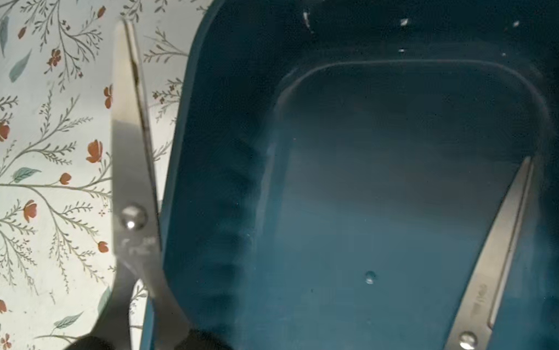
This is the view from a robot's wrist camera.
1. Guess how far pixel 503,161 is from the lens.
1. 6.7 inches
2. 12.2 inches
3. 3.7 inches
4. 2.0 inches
1. 6.7 inches
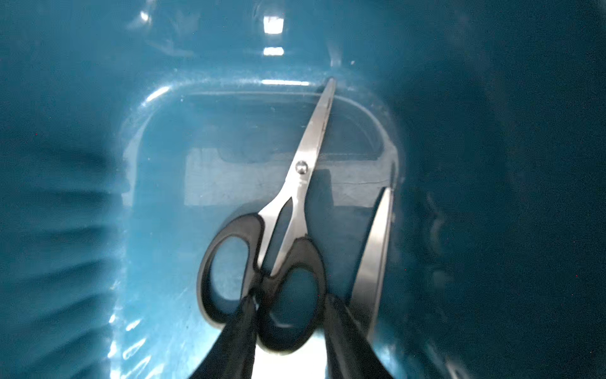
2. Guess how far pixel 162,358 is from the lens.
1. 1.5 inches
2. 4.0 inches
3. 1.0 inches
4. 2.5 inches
2. 4.0 inches
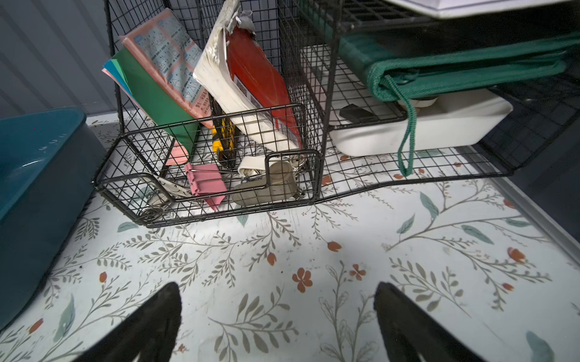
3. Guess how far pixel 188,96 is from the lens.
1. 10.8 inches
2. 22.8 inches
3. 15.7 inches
1. 10.8 inches
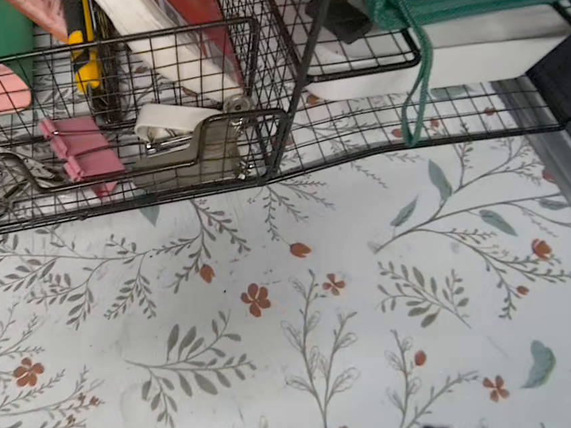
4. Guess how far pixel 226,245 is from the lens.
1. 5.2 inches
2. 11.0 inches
2. 11.0 inches
